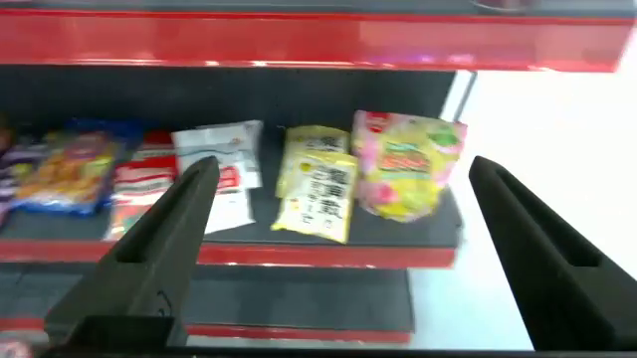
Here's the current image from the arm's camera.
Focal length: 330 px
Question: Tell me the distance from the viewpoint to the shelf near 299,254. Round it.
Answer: 60 centimeters

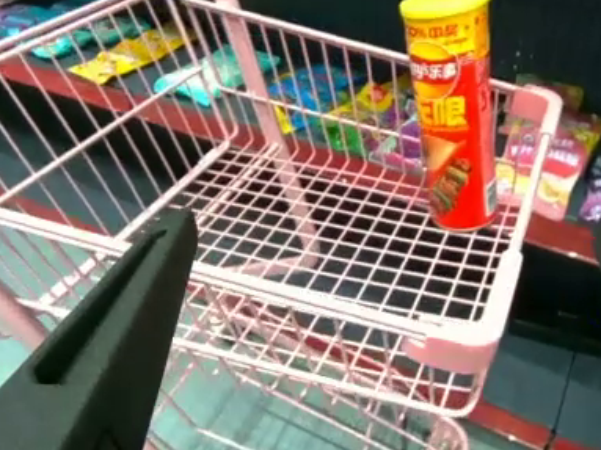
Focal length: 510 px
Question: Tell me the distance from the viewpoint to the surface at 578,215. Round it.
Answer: 62 centimeters

